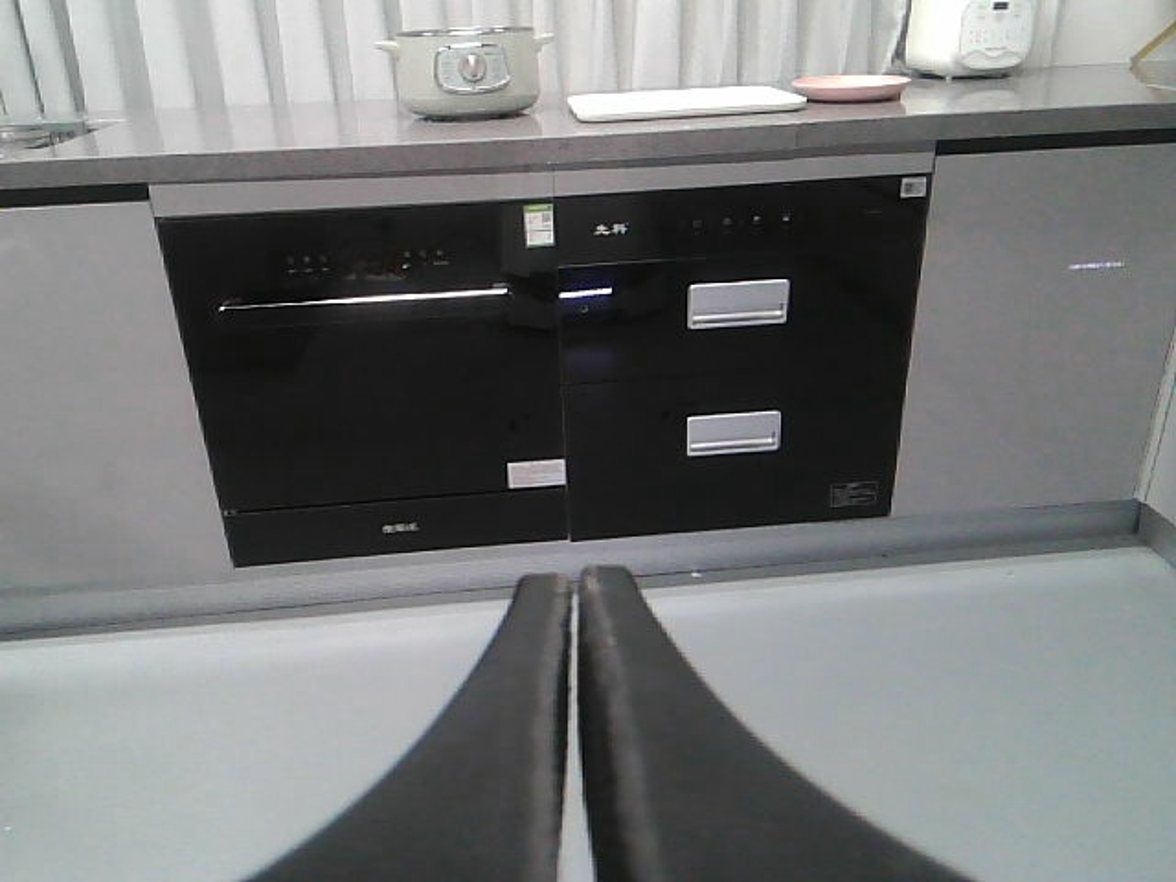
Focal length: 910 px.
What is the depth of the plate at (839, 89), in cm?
145.3
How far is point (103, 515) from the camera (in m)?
1.525
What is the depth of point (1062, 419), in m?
1.618
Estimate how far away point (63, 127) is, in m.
1.604
